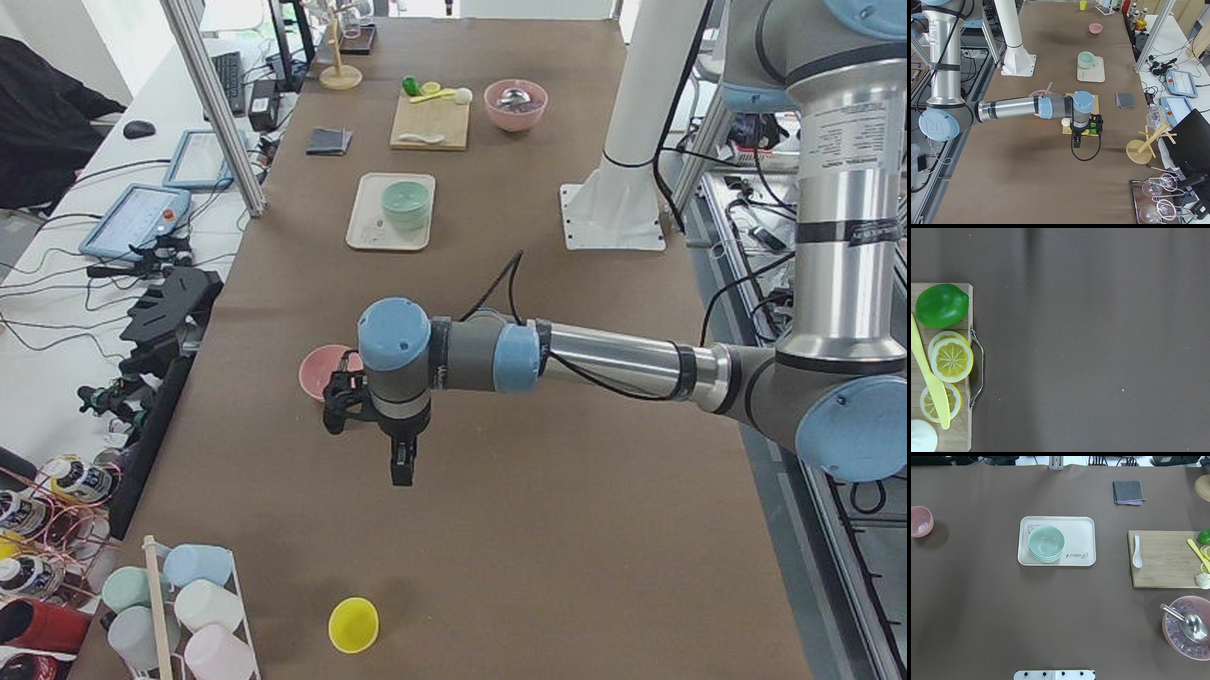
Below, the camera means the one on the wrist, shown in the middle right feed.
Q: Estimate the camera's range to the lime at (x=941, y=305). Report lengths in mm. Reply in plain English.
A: From where the picture was taken, the lime at (x=941, y=305) is about 300 mm away.
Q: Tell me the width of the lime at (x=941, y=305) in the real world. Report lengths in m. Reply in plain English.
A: The lime at (x=941, y=305) is roughly 0.063 m across.
